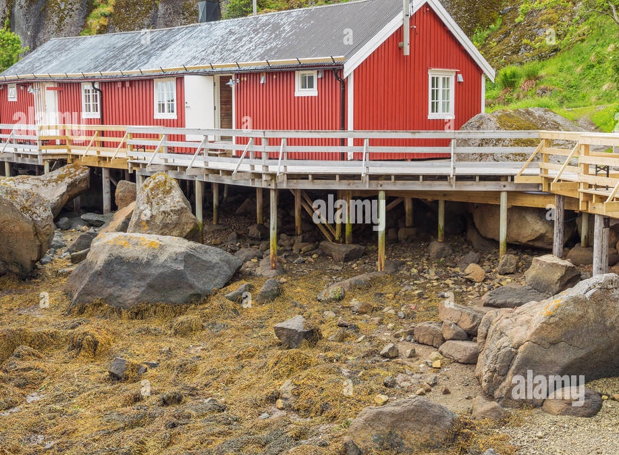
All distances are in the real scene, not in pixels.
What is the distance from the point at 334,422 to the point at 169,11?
4007 centimetres

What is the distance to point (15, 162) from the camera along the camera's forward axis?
96.9ft

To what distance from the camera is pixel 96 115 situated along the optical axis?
93.6 ft

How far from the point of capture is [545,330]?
10.7m

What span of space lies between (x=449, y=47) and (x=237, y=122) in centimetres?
611

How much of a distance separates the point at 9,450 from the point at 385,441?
4512 millimetres

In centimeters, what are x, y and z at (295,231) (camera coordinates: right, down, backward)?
(-33, 9, -2035)

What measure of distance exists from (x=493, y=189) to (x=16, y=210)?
10567 mm

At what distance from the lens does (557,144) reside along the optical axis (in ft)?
58.1

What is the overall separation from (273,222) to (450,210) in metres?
4.19

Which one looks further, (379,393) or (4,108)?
(4,108)

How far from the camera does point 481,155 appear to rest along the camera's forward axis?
1803 cm

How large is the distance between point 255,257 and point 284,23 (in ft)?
25.7

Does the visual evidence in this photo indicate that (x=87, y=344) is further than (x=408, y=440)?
Yes

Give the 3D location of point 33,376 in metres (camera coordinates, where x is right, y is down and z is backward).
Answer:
(-4.21, 2.27, -12.70)

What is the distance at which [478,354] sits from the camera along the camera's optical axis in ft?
40.1

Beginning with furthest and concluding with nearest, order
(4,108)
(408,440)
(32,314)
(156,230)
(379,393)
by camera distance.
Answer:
1. (4,108)
2. (156,230)
3. (32,314)
4. (379,393)
5. (408,440)

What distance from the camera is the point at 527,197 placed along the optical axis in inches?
663

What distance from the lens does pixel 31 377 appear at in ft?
41.5

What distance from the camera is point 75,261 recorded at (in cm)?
2044

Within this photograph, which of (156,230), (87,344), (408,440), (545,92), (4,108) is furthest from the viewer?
(4,108)

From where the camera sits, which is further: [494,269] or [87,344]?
[494,269]

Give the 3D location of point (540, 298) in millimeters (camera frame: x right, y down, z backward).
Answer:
(3980, 1216, -13966)
